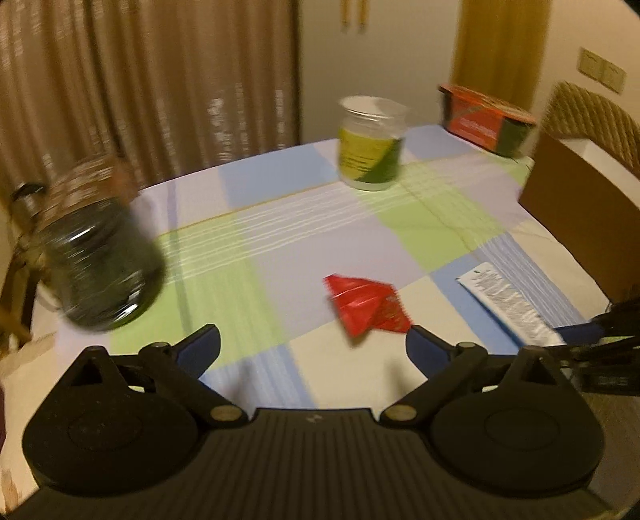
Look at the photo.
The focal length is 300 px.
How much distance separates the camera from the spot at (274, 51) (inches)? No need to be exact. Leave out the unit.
40
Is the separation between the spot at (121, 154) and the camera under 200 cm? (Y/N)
Y
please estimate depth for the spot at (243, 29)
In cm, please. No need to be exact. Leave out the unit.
90
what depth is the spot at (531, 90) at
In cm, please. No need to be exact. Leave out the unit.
68
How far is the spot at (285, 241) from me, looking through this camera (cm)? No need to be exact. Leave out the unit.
29
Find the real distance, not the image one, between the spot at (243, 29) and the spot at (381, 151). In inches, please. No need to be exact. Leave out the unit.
40
